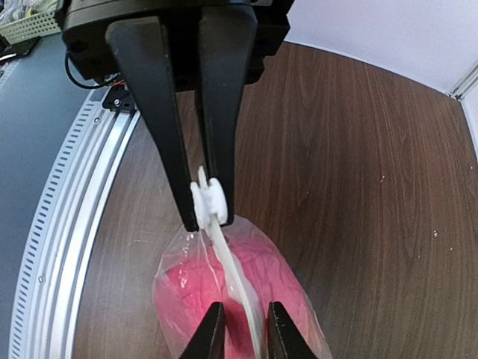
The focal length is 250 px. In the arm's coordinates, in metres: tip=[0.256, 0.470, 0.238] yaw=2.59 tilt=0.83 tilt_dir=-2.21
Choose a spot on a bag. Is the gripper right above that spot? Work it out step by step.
Bag: pixel (191, 280)
Going straight down, the gripper lands at: (246, 313)
Gap right in the picture: about -0.023 m
Gap up in the picture: about 0.014 m
Picture right, in the arm's axes = (cos(yaw), sin(yaw)) = (cos(2.59), sin(2.59)) = (-0.852, 0.524)
Picture up, in the arm's axes = (-sin(yaw), cos(yaw)) = (-0.524, -0.852)
Move = gap right * picture right + gap up * picture up = -0.023 * (-0.852, 0.524) + 0.014 * (-0.524, -0.852) = (0.012, -0.024) m
New position = tip + move = (0.256, 0.470) + (0.012, -0.024) = (0.268, 0.446) m
Length of the move = sqrt(0.012^2 + (-0.024)^2) = 0.027 m
Lined up (within 0.02 m)? 0.027 >= 0.02, so no
